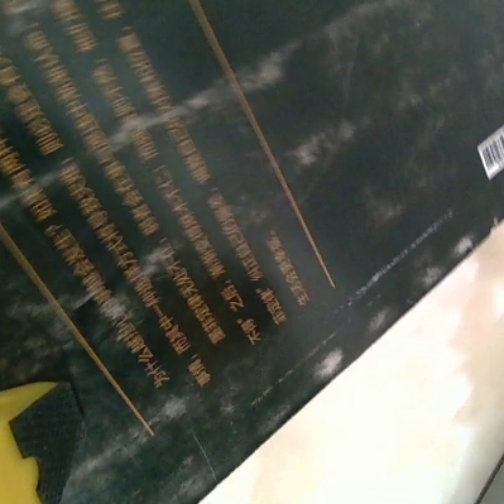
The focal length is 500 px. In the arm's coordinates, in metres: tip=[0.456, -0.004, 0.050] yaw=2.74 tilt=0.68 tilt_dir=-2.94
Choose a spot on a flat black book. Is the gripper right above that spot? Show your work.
Flat black book: at (207, 152)
Spot straight below the gripper: (238, 376)
Error right in the picture ≈ -0.006 m
Error up in the picture ≈ 0.051 m
Picture right, in the arm's axes = (cos(yaw), sin(yaw)) = (cos(2.74), sin(2.74)) = (-0.920, 0.391)
Picture up, in the arm's axes = (-sin(yaw), cos(yaw)) = (-0.391, -0.920)
Move = error right × picture right + error up × picture up = -0.006 × (-0.920, 0.391) + 0.051 × (-0.391, -0.920) = (-0.014, -0.049) m
Goal = tip + move = (0.456, -0.004) + (-0.014, -0.049) = (0.442, -0.053) m
Distance to move = √((-0.014)² + (-0.049)²) = 0.051 m
Lined up (within 0.02 m)? 0.051 ≥ 0.02, so no
